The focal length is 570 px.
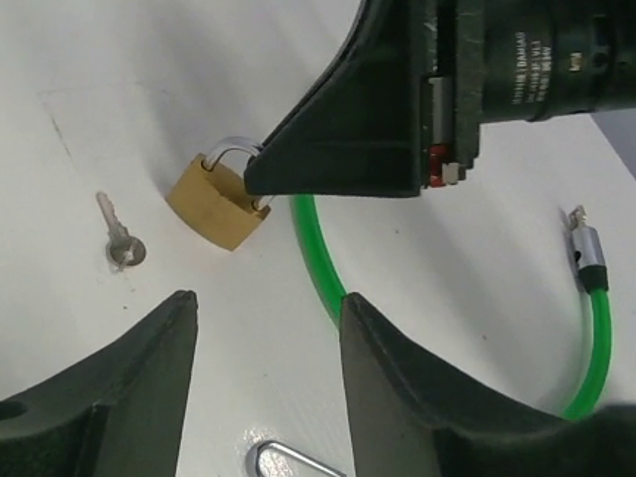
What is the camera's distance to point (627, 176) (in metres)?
0.647

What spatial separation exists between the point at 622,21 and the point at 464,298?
0.724ft

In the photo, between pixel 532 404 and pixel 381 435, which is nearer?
pixel 381 435

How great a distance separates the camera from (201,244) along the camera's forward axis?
1.020 feet

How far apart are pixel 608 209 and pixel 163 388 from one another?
1.903 ft

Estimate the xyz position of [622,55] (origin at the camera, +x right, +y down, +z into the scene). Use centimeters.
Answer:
(11.9, -7.2, 23.0)

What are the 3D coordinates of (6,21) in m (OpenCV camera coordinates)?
(-0.175, -0.122, 0.306)

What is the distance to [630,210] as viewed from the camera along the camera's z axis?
613 mm

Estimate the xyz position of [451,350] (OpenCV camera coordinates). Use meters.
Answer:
(0.086, 0.072, 0.378)

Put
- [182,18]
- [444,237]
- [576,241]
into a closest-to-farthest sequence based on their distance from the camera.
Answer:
[182,18], [444,237], [576,241]

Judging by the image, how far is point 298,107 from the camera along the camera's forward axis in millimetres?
266

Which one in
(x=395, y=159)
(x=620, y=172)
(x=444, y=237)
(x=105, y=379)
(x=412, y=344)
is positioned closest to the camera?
(x=105, y=379)

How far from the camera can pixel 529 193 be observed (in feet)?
1.705

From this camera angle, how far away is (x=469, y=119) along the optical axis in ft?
0.764

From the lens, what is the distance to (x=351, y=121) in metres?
0.244

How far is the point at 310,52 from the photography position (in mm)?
442

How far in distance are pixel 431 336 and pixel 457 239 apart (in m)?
0.092

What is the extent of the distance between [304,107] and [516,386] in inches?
10.10

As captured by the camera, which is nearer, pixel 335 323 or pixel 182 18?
pixel 335 323

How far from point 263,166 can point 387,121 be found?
6.0 cm

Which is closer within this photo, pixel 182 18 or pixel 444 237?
pixel 182 18

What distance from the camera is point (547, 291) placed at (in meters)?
0.466

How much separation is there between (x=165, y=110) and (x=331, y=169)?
0.451ft
